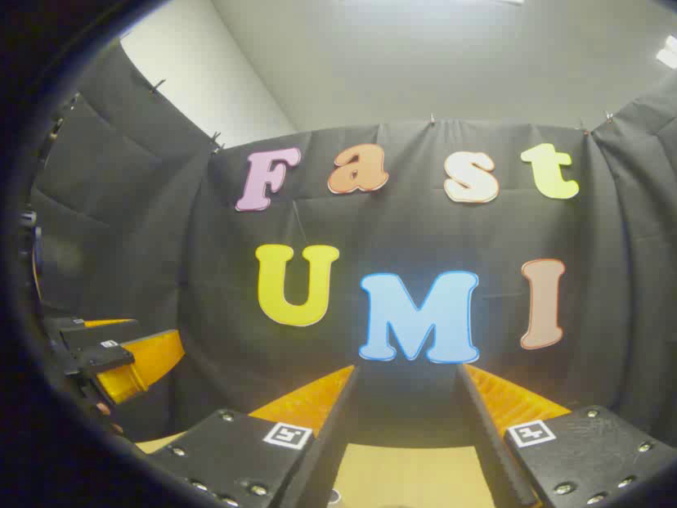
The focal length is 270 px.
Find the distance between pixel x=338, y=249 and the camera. I'd say 0.828 m.
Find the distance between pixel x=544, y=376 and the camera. I'd say 0.504 m.
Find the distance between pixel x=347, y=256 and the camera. I'd say 0.808 m.
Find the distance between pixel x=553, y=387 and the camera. I'd say 0.486 m.
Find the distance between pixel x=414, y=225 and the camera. I'd say 0.752 m.
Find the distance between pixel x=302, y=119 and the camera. I'd say 2.809 m.
